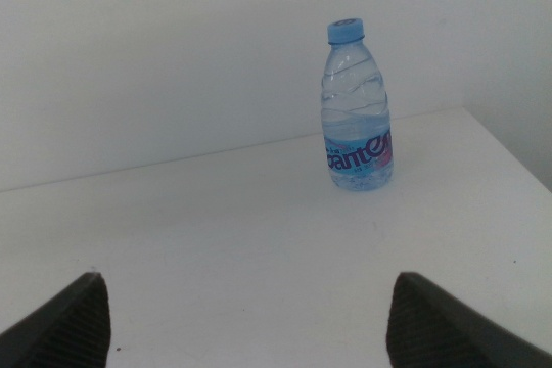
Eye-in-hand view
Input: how far in front of the tool tip is the bottle near (x=355, y=116), along the approach
Use cm.
Output: ~33.2 cm
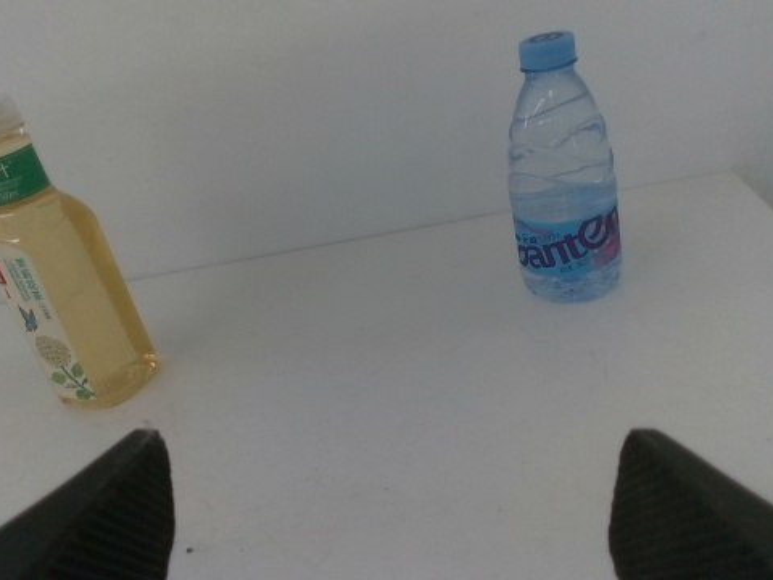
Input: how far in front of the tool tip is the bottle near (x=49, y=258), along the approach
Use cm.
Output: ~31.8 cm
